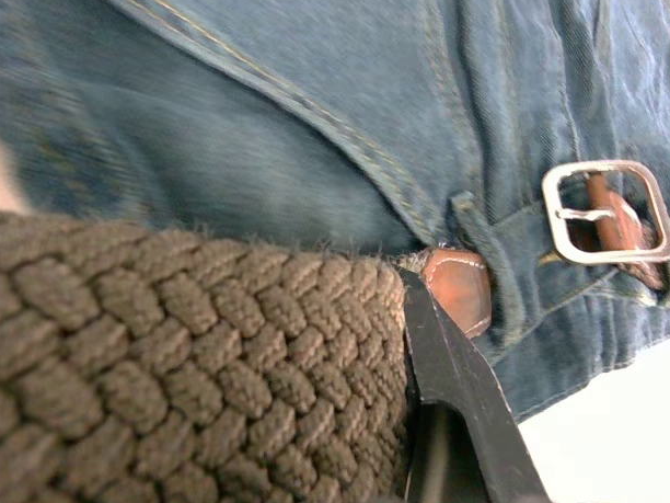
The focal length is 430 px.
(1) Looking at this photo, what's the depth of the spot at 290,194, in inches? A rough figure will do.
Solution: I'd say 5 inches.
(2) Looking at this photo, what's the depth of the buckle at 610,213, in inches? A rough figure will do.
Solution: I'd say 7 inches.
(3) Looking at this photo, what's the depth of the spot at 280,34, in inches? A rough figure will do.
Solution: I'd say 5 inches.
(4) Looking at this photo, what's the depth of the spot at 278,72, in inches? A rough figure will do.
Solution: I'd say 5 inches.
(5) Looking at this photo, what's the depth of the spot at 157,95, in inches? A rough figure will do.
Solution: I'd say 4 inches.
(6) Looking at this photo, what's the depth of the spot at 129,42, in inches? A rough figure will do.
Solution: I'd say 4 inches.
